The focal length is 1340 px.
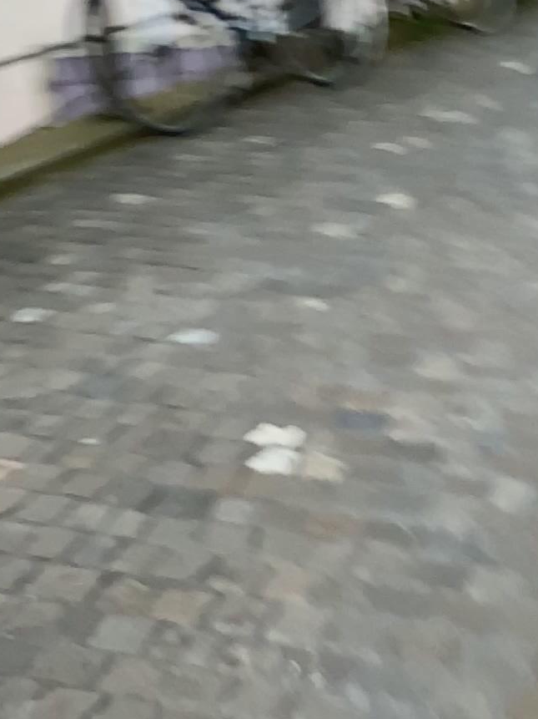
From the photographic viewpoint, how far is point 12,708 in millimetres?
1961

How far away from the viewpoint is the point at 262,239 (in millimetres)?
4024

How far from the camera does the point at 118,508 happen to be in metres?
2.51

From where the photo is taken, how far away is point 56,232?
426 centimetres

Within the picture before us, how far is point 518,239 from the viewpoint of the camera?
3.80 metres

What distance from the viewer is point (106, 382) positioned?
3.07m

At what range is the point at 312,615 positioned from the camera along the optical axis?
7.03ft

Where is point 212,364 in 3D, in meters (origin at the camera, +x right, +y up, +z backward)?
(-0.13, -0.01, -3.13)

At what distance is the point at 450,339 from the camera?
10.3 feet

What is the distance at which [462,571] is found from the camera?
2.23m

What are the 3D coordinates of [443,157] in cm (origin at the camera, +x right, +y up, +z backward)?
(62, 71, -469)
